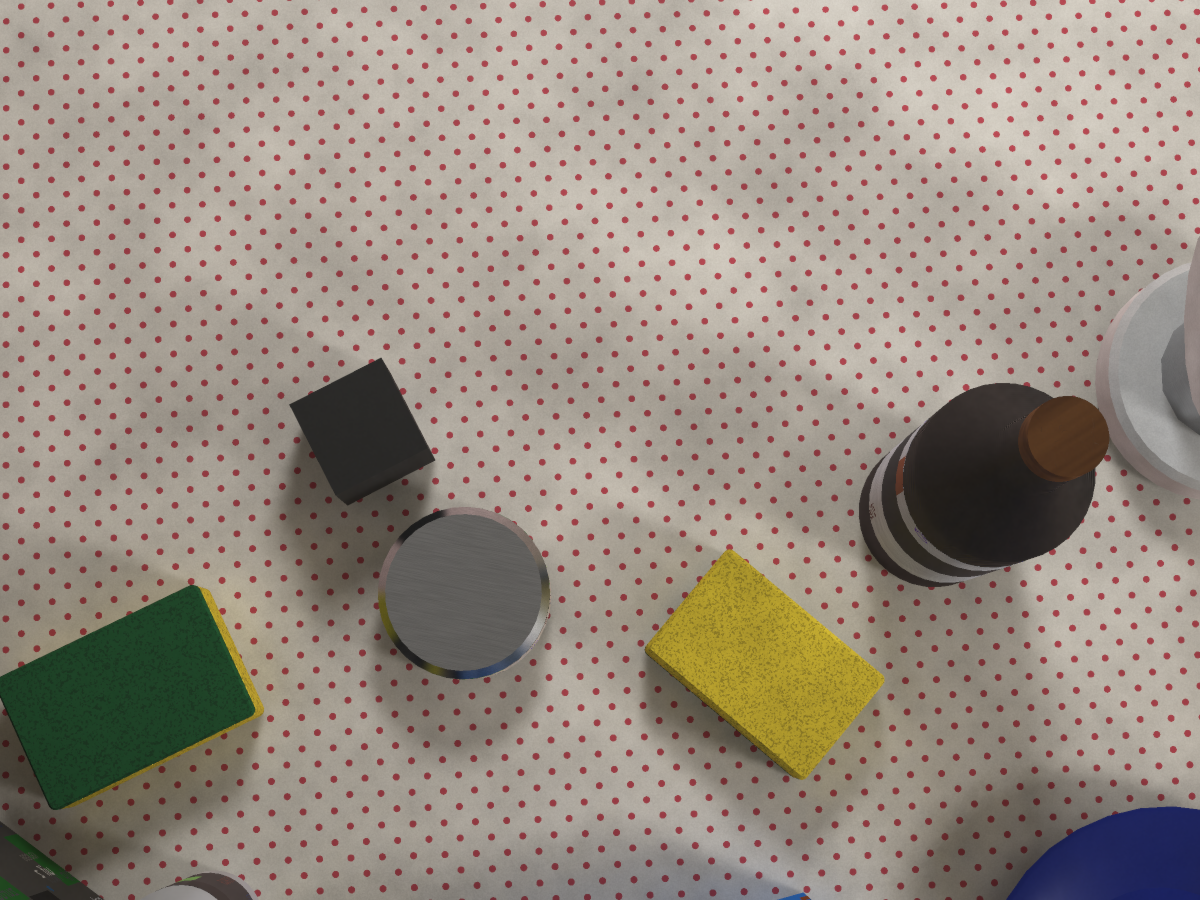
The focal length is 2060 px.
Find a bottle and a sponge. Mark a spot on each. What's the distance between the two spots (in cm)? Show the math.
Bottle: pixel (983, 484), depth ≈ 82.7 cm
Sponge: pixel (129, 697), depth ≈ 100.6 cm
Difference across the image ≈ 39.8 cm
Depth difference = 100.6 - 82.7 = 17.9 cm
Straight-line distance = √(difference across the image² + depth difference²) = √(39.8² + 17.9²) = 43.6 cm
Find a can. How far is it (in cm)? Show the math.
Location: (464, 593)
Edges: (378, 593), (550, 593)
Size in pixels = 550 - 378 = 172 px
True size ≈ 8.4 cm
Distance = focal length · true size / size in pixels = 2060 · 8.4 / 172 = 100.6 cm
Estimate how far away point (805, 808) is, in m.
1.035
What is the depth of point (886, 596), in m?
1.048
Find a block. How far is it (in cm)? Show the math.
Location: (362, 432)
Edges: (336, 381), (388, 483)
Size in pixels = √((388 - 336)² + (483 - 381)²) = 114 px
True size ≈ 5.9 cm
Distance = focal length · true size / size in pixels = 2060 · 5.9 / 114 = 106.6 cm
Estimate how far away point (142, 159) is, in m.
1.075
